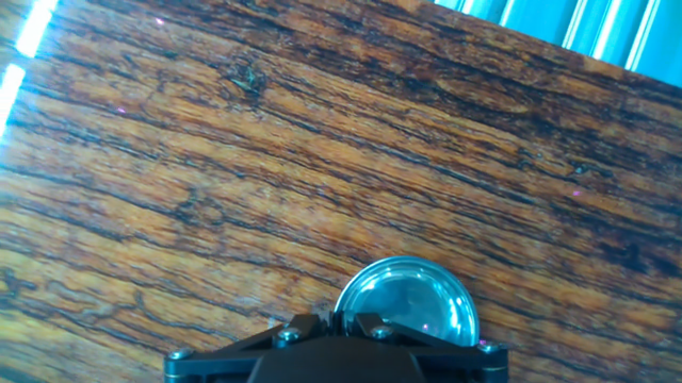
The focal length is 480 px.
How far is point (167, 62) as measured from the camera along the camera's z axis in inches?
10.67

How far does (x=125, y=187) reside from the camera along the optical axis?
269mm

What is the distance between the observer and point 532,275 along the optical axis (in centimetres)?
27.3

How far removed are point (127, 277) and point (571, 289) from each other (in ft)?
0.819

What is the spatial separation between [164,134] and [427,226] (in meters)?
0.157

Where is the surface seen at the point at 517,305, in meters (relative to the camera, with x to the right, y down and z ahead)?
(0.098, 0.067, 0.273)

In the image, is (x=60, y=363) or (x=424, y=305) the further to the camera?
(x=60, y=363)

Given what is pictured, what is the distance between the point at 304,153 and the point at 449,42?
0.104 metres

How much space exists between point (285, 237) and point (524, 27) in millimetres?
182

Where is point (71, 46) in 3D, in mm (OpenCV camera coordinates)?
(-152, -79, 270)

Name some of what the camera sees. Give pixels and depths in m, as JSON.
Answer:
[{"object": "board", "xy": [266, 149], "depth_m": 0.271}, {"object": "plate", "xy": [410, 306], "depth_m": 0.245}]

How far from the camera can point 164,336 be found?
0.268 metres

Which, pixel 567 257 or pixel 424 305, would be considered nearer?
pixel 424 305

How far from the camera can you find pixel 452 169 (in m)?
0.273

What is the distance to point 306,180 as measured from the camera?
10.70 inches

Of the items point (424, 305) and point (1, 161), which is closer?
point (424, 305)

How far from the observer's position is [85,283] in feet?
0.881

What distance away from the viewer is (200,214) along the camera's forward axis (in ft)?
0.886
